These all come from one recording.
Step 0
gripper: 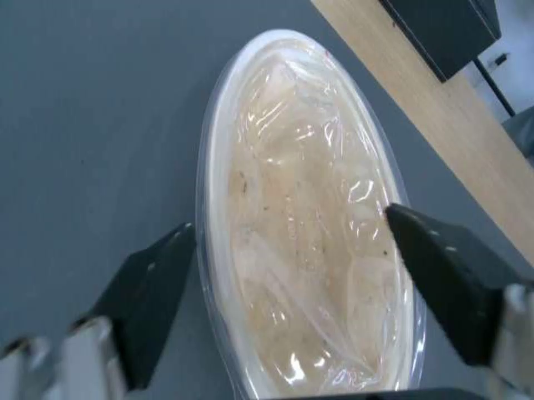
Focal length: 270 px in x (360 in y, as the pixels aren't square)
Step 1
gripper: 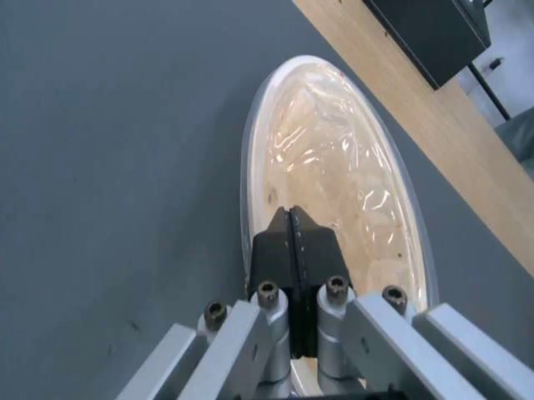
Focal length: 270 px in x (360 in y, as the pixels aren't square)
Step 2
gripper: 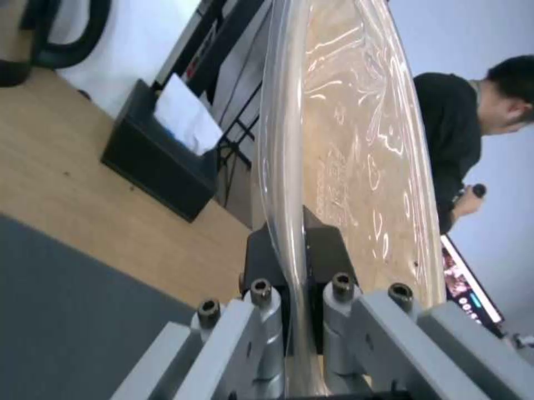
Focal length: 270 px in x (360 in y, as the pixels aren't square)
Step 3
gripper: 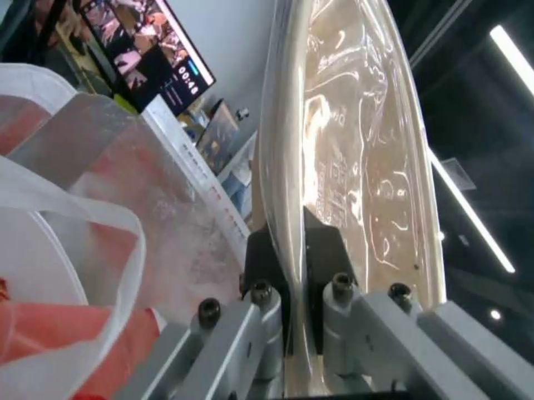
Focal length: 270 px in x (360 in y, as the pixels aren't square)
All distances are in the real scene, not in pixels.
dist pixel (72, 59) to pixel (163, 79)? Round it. 0.41 metres
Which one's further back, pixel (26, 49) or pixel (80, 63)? Pixel (80, 63)
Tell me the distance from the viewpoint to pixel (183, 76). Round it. 1.37 metres
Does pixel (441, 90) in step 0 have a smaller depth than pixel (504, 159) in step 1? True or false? True
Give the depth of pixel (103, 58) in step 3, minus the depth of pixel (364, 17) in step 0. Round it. 0.96 metres
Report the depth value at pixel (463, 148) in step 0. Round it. 0.47 metres
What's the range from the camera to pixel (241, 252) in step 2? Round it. 0.67 metres
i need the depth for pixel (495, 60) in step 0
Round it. 2.14 metres
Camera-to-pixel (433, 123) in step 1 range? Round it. 0.46 metres
